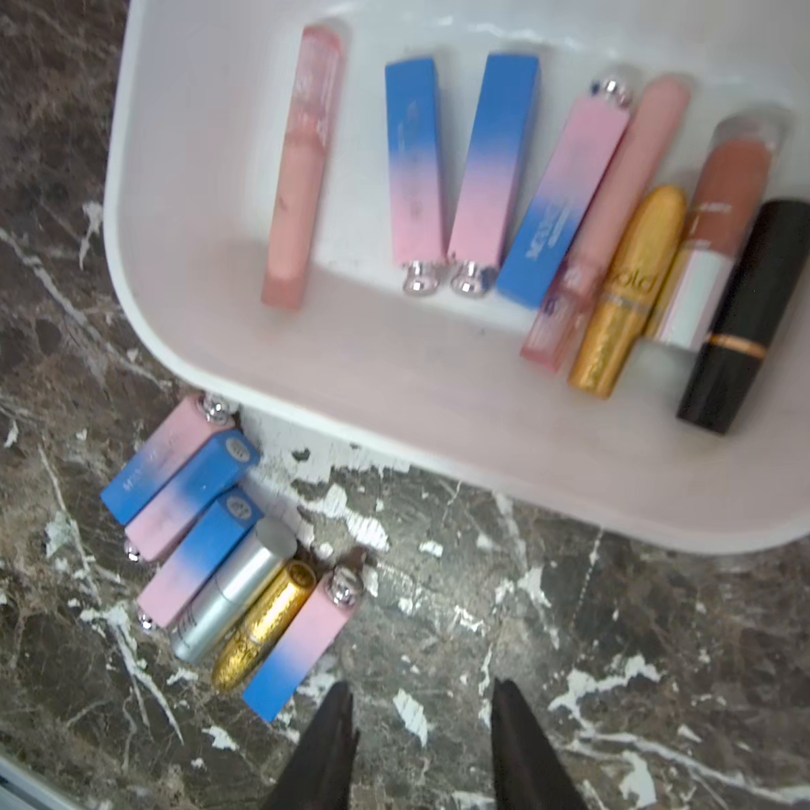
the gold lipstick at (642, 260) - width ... 2 centimetres
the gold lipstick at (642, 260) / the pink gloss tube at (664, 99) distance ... 5 centimetres
